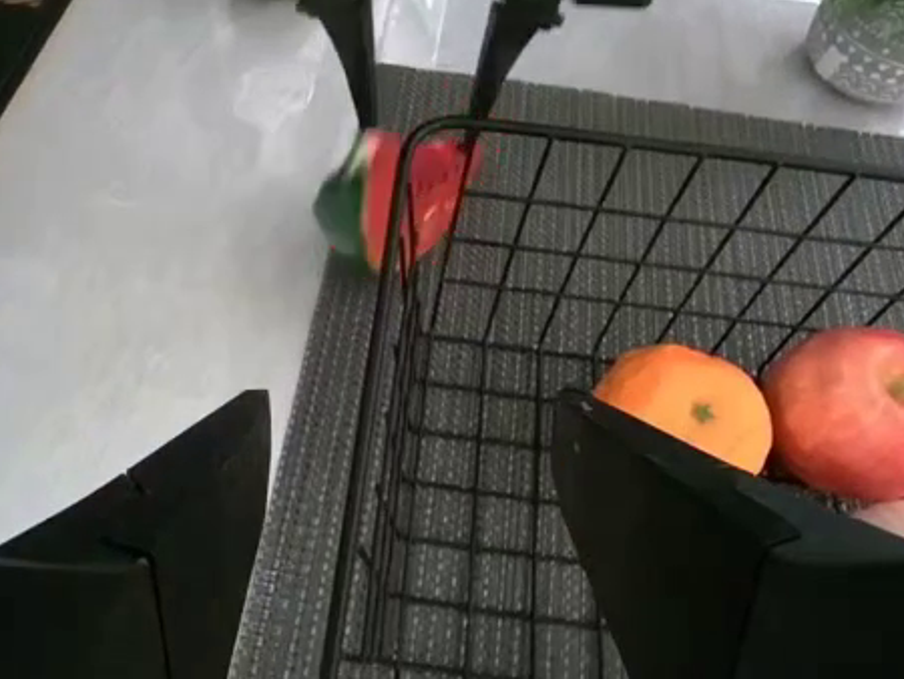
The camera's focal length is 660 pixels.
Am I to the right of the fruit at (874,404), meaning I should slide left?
no
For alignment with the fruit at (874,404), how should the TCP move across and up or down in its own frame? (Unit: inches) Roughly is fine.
It's 8 in right and 3 in down.
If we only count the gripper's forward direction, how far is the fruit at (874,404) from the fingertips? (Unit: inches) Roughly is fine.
5 in more.
